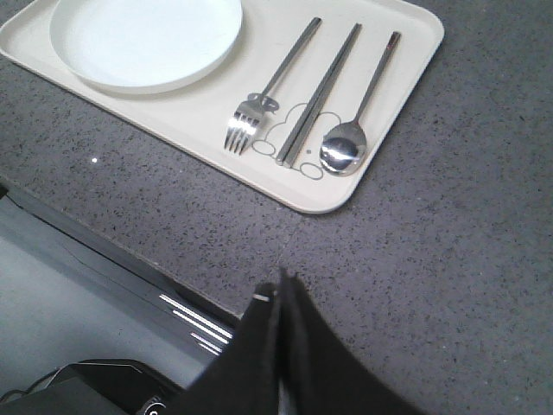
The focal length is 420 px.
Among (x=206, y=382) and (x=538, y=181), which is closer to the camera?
(x=206, y=382)

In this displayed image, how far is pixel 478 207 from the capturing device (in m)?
0.34

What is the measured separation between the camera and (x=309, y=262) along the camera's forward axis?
0.32m

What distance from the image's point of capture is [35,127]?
0.37 meters

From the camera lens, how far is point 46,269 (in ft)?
3.93

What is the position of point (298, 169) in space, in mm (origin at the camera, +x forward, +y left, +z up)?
(355, -21, 24)

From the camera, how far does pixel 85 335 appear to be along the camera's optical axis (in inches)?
43.86

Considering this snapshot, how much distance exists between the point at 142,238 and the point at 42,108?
0.540 ft

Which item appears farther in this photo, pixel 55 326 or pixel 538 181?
pixel 55 326

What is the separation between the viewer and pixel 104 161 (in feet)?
1.17

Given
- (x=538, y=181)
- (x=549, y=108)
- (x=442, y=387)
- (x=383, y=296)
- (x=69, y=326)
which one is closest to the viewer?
(x=442, y=387)

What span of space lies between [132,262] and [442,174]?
10.46 inches

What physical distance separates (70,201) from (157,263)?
91 millimetres

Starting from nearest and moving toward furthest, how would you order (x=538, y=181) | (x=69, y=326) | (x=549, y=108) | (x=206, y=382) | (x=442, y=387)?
(x=206, y=382) < (x=442, y=387) < (x=538, y=181) < (x=549, y=108) < (x=69, y=326)

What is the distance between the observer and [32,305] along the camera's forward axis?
1153mm

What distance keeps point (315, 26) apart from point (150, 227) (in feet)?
0.87

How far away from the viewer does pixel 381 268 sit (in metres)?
0.31

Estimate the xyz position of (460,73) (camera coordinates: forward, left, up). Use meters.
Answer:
(0.409, -0.179, 0.119)

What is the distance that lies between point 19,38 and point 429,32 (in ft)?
1.34

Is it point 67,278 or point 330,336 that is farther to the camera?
point 67,278

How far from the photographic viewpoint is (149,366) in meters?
1.07

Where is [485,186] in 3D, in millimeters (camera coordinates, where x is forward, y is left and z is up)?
(348, -172, 9)

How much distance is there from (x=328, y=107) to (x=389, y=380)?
23.0 centimetres
